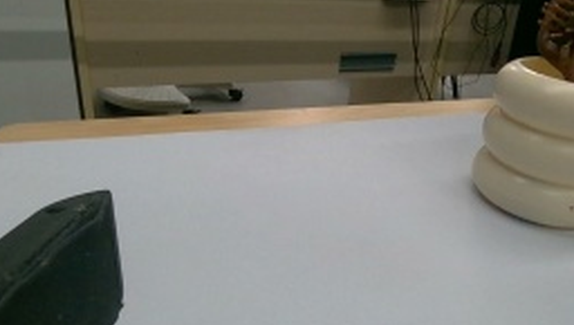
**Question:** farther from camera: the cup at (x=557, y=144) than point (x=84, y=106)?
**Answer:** No.

